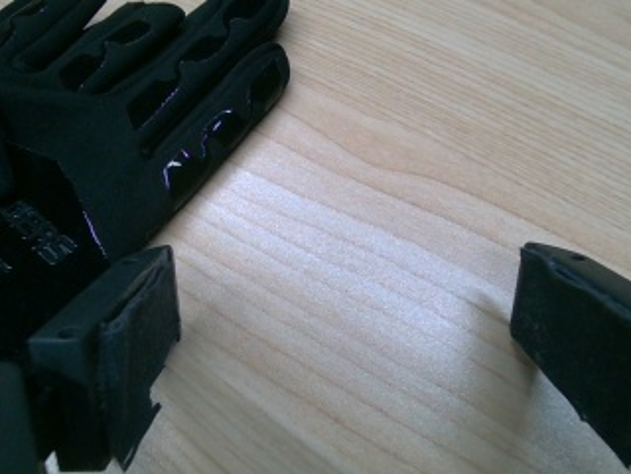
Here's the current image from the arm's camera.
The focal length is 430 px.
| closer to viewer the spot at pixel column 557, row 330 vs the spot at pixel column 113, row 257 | spot at pixel column 557, row 330 |
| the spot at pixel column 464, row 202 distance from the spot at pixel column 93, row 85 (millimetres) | 111 |
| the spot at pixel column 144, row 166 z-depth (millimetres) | 109 |
